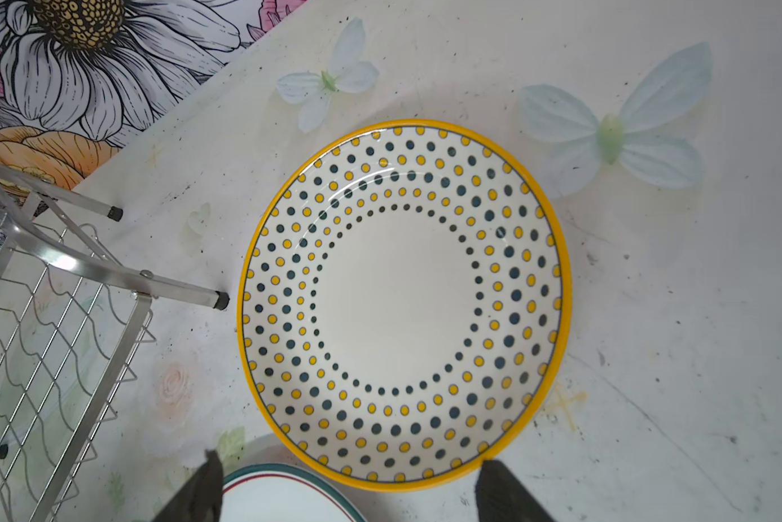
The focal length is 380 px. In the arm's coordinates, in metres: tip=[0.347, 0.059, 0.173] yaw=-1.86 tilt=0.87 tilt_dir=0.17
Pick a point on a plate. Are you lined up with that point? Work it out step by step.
Plate: at (403, 309)
Where the gripper would land if lowered straight down: (466, 428)
Gap right in the image ≈ -0.042 m
Gap up in the image ≈ 0.066 m
Image right, in the arm's axes = (cos(yaw), sin(yaw)) = (cos(-1.86), sin(-1.86)) = (-0.285, -0.958)
Image up, in the arm's axes = (-sin(yaw), cos(yaw)) = (0.958, -0.285)
Move = gap right × image right + gap up × image up = -0.042 × (-0.285, -0.958) + 0.066 × (0.958, -0.285) = (0.075, 0.021) m
Goal = tip + move = (0.347, 0.059) + (0.075, 0.021) = (0.422, 0.080) m
Distance to move = √(0.075² + 0.021²) = 0.078 m
Lined up (within 0.02 m)? 0.078 ≥ 0.02, so no
